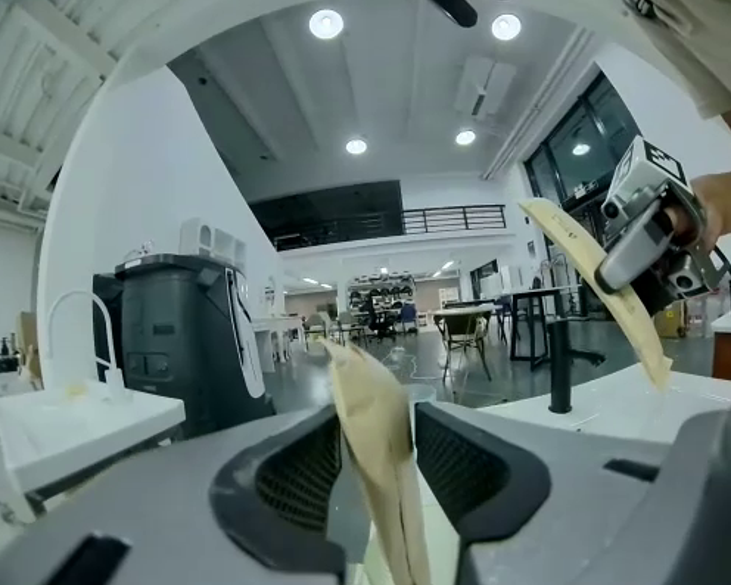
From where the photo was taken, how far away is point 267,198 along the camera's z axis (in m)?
6.812

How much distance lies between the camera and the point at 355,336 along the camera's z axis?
5.650 meters

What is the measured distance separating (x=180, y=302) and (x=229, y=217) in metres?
2.783

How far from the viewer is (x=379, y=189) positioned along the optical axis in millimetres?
6904

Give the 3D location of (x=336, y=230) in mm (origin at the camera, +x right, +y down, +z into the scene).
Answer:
(-960, -2054, 7233)

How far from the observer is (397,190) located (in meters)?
6.888

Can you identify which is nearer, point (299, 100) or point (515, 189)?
point (299, 100)

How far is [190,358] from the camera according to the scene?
82.2cm

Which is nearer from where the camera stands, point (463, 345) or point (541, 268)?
point (463, 345)

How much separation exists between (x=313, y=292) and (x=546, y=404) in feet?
24.317

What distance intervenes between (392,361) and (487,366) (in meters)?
1.365

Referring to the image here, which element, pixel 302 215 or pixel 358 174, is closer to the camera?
pixel 358 174

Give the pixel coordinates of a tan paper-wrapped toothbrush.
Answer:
(375, 438)

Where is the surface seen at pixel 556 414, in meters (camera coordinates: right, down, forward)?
(0.360, 0.234, 0.306)

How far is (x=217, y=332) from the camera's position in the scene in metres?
0.994

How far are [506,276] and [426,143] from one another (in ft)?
16.036

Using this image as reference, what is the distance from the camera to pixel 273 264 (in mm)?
4368

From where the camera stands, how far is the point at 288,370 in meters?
2.935
